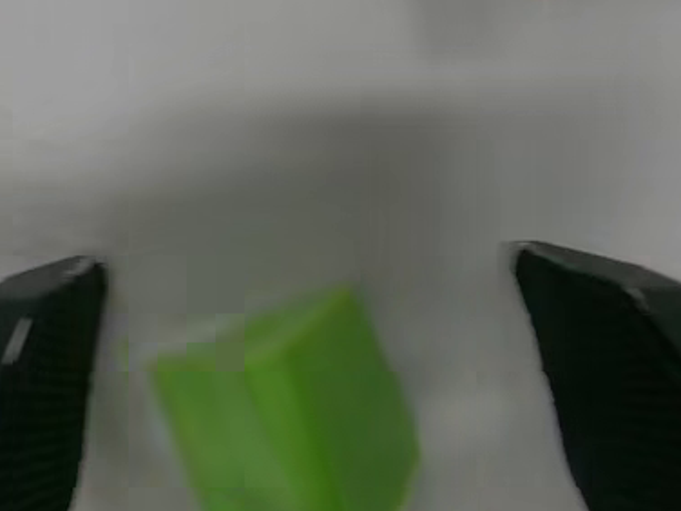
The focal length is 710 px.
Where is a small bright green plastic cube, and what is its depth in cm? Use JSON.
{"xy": [287, 412], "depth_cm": 8.2}
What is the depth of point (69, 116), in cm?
9.7
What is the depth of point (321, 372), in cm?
8.7
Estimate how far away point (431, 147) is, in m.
0.099
